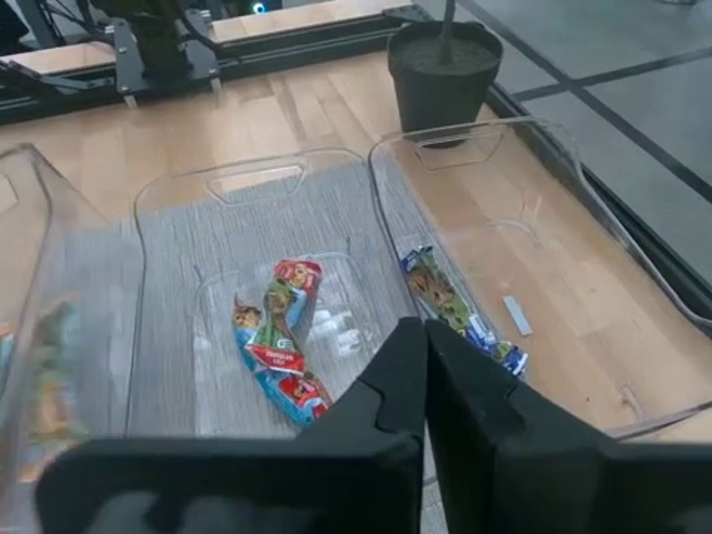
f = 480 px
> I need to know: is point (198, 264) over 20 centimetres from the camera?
Yes.
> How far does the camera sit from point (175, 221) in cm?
~48.2 centimetres.
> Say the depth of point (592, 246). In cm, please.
~44.2 centimetres.
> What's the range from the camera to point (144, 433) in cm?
~34.5 centimetres.
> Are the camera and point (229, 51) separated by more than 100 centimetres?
No.
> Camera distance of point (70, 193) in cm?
~51.6 centimetres.
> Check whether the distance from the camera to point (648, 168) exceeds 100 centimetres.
Yes.
